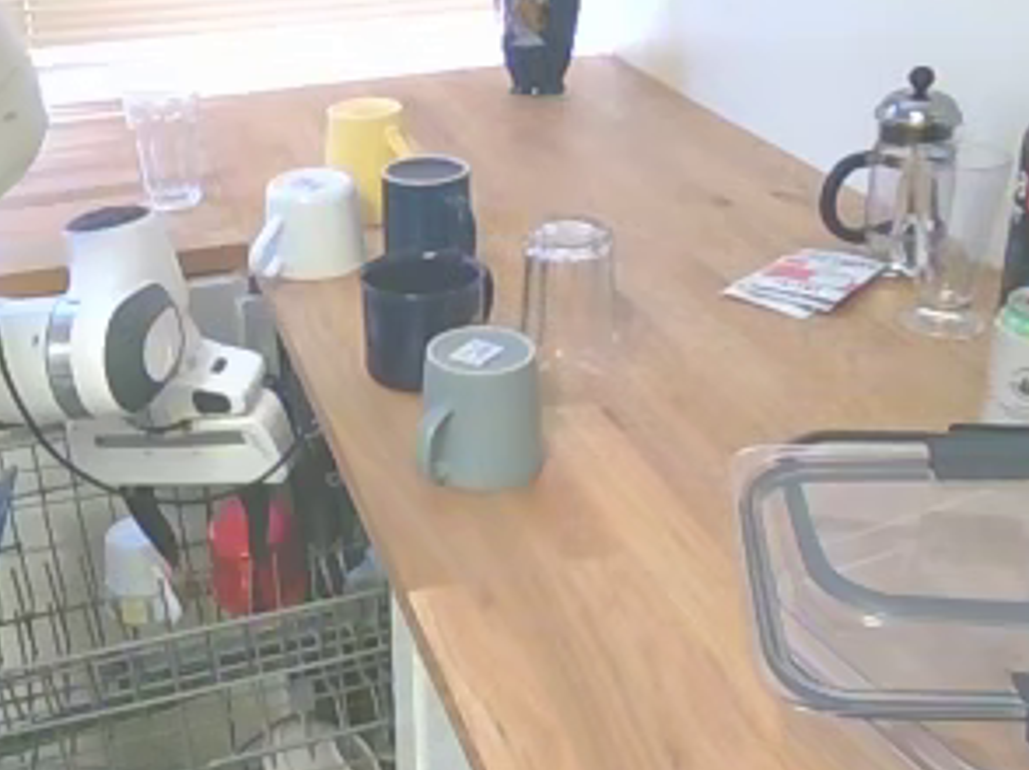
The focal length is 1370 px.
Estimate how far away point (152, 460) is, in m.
1.173
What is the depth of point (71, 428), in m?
1.180
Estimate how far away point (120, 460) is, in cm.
118.3
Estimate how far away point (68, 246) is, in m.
1.061
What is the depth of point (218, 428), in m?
1.140
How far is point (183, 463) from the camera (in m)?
1.165
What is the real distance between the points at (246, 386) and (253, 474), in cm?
8.4
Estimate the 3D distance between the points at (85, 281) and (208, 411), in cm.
15.8
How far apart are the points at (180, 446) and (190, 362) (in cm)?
8.4
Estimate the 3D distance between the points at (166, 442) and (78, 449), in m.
0.084
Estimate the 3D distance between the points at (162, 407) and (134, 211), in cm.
16.3
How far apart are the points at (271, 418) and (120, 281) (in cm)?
18.8
